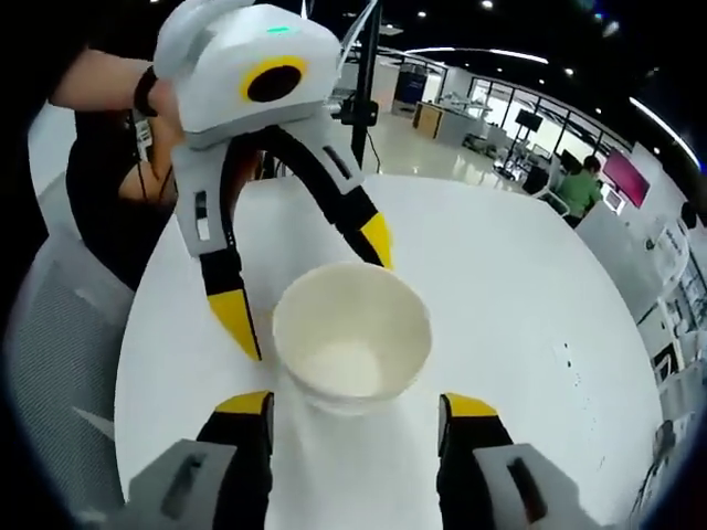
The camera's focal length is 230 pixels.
- Can you tell if point 262,367 is closer to the camera than point 438,184? True or false?
- True.
- Find the distance between point 305,296 and the camera. Round it.
- The camera is 0.11 m from point 305,296.
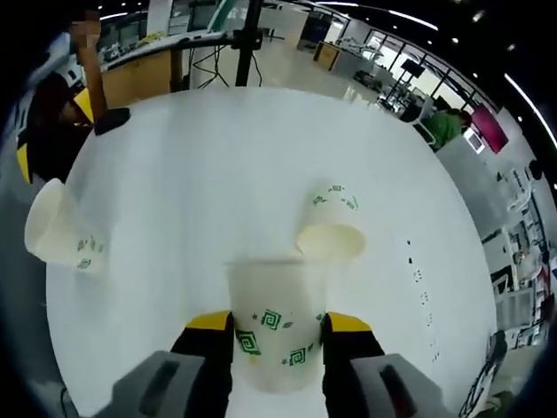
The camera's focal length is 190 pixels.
- Can you tell if point 407,216 is closer to the camera than point 345,271? True or false?
- False.
- Find the distance between point 397,114 and the camera. Round it.
- The camera is 2.99 m from point 397,114.
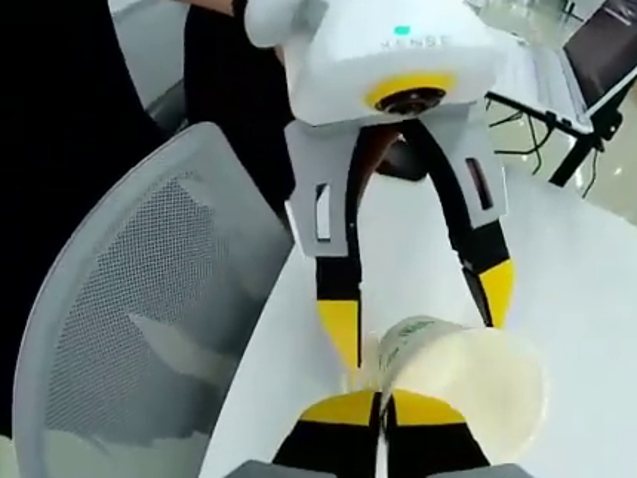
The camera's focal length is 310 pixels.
- Can you tell if point 259,432 is closer to the camera than point 357,278? True or false?
- False.
- Find the distance between point 334,11 and the camera. Round it.
- The camera is 0.07 m from point 334,11.
